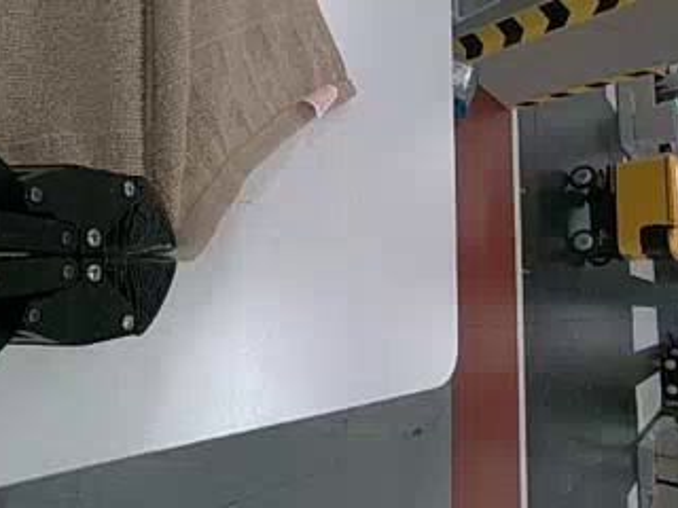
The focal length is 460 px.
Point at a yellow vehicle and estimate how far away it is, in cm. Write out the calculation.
Pixel: (630, 216)
Edges: (624, 164), (629, 257)
Span in the image = √((629 - 624)² + (257 - 164)²) = 93 px
Actual span ≈ 71.0 cm
Depth = focal length · actual span / span in the image = 460 · 71.0 / 93 = 351.2 cm
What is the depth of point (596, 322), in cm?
422.3
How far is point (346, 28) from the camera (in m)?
0.363
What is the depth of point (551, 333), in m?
3.268
